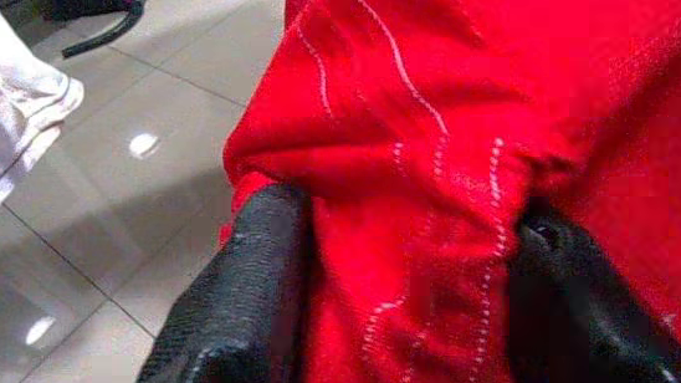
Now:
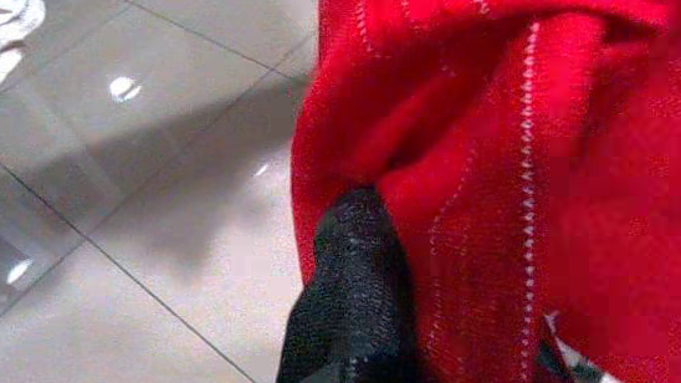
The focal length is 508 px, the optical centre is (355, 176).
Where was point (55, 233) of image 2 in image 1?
[78, 293]
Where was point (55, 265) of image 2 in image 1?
[78, 326]
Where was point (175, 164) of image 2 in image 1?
[196, 222]
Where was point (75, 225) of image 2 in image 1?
[98, 285]
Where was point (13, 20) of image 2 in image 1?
[55, 102]
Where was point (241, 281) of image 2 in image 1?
hidden
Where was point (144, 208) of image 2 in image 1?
[166, 266]
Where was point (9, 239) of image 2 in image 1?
[33, 300]
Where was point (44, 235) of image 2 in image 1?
[67, 295]
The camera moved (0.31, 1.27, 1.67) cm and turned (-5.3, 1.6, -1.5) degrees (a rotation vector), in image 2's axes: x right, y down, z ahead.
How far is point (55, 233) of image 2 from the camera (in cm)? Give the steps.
In image 1: (78, 293)
Lens distortion: small
Corrected for the turn = (78, 293) rotated by (5.3, -1.6, 1.5) degrees = (62, 238)
Parallax in x = 62 - 55 = 7 px, too small to triangulate
Depth ≈ 90.5 cm
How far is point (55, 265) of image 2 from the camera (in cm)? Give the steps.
In image 1: (78, 326)
Lens distortion: small
Corrected for the turn = (78, 326) rotated by (5.3, -1.6, 1.5) degrees = (62, 271)
Parallax in x = 62 - 55 = 7 px, too small to triangulate
Depth ≈ 86.4 cm
